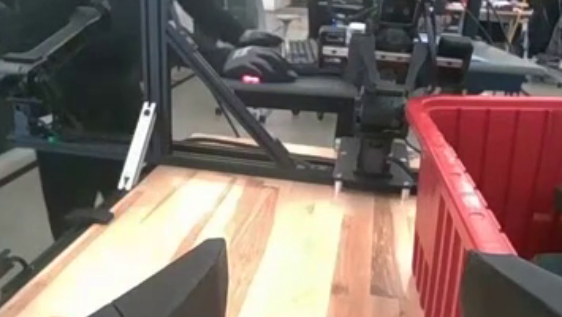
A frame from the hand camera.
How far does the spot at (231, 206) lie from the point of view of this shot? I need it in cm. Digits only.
75.0
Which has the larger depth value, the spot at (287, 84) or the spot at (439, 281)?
spot at (287, 84)
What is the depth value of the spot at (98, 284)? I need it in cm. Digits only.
55.6
